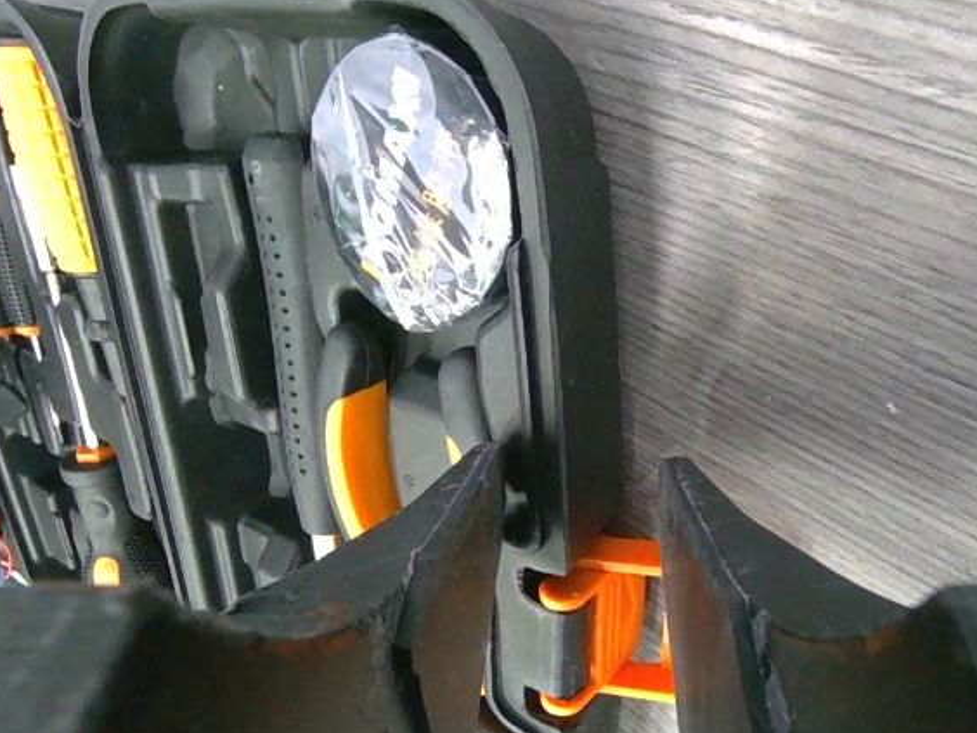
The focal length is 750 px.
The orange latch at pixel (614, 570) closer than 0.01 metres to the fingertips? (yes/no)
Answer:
No.
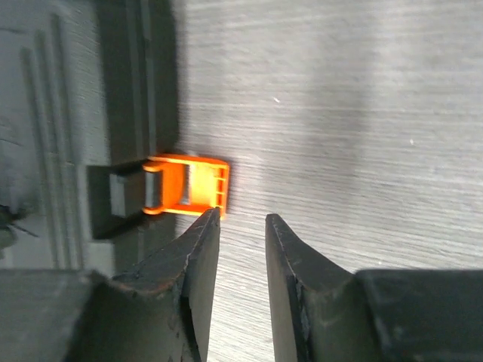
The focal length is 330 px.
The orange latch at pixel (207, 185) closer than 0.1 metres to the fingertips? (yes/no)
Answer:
Yes.
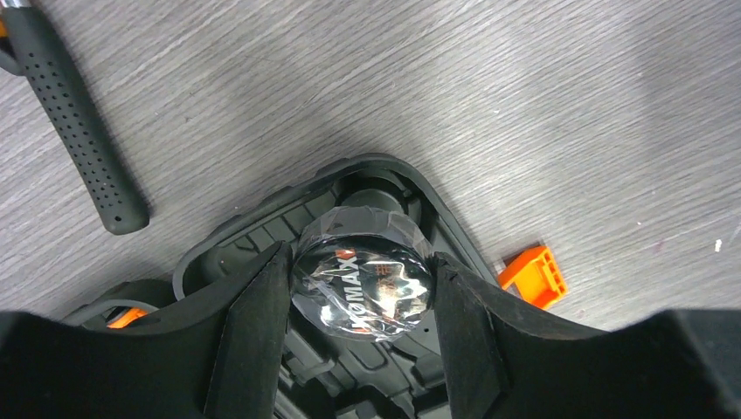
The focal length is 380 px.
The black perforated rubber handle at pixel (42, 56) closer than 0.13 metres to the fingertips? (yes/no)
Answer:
No.
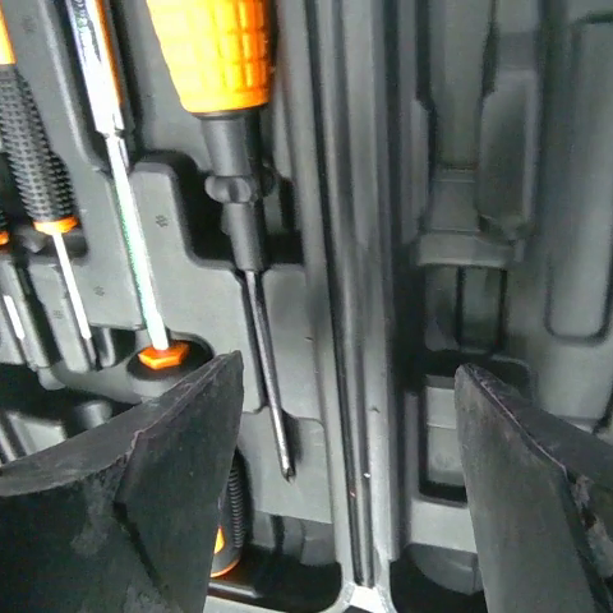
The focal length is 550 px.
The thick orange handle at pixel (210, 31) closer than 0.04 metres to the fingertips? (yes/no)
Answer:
No.
